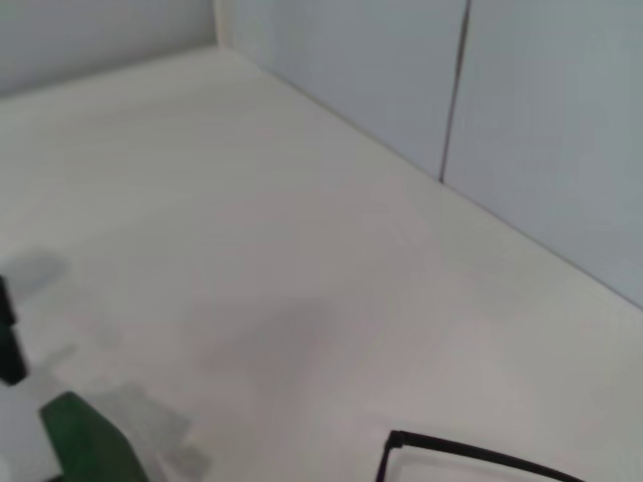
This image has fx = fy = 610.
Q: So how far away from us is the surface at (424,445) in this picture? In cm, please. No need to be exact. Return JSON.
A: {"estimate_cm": 36}
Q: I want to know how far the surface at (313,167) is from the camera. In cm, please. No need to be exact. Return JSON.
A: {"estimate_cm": 57}
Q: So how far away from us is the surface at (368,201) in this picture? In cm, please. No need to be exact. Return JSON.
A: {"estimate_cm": 53}
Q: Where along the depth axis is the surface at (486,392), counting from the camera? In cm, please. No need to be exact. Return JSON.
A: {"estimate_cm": 39}
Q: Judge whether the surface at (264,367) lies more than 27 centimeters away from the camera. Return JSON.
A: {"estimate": true}
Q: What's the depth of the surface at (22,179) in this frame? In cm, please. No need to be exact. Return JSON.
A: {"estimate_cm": 53}
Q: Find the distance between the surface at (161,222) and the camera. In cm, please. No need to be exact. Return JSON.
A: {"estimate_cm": 50}
